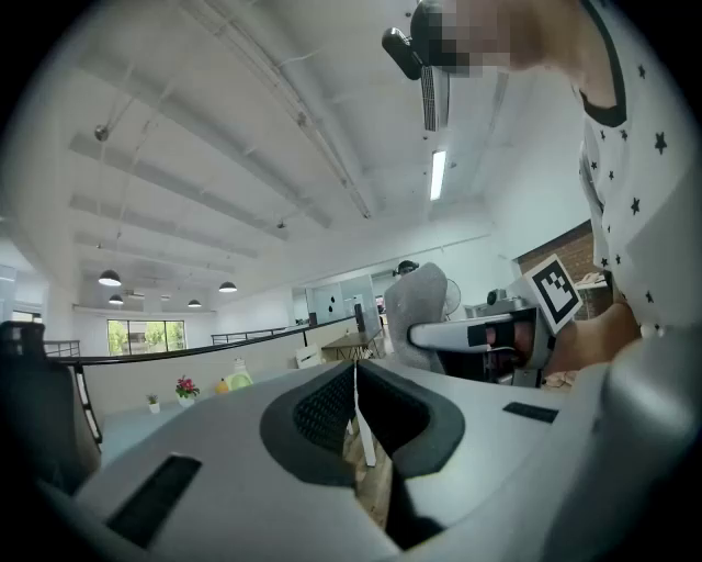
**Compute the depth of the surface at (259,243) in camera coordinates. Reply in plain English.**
4.71 m from the camera.

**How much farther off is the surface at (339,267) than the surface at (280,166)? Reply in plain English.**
The gap is 2.07 m.

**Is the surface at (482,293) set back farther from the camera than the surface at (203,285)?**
nope

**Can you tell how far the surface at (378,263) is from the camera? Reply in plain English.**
I'd say 4.18 m.

